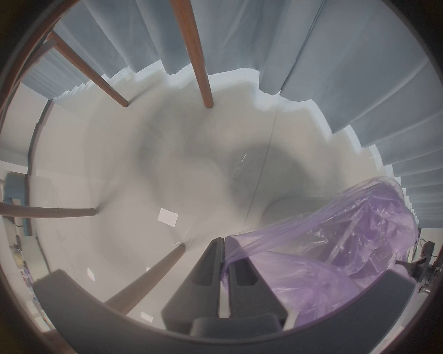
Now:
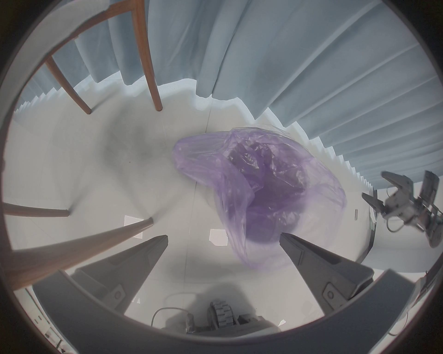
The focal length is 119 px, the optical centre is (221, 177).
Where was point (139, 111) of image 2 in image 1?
[184, 106]
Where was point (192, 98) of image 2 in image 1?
[252, 94]
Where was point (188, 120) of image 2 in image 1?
[247, 124]
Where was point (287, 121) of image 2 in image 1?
[368, 142]
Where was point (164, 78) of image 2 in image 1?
[217, 66]
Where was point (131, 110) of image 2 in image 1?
[175, 104]
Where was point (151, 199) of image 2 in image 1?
[187, 219]
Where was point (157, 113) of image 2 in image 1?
[206, 110]
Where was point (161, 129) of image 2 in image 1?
[211, 132]
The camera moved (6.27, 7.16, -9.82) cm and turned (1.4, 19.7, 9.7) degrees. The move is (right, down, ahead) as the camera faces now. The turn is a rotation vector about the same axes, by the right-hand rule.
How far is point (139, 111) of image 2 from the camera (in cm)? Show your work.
Match in image 1: (184, 106)
Lens distortion: too large to triangulate
Estimated depth ≈ 37.5 cm
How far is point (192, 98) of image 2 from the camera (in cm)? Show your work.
Match in image 1: (252, 94)
Lens distortion: too large to triangulate
Estimated depth ≈ 44.4 cm
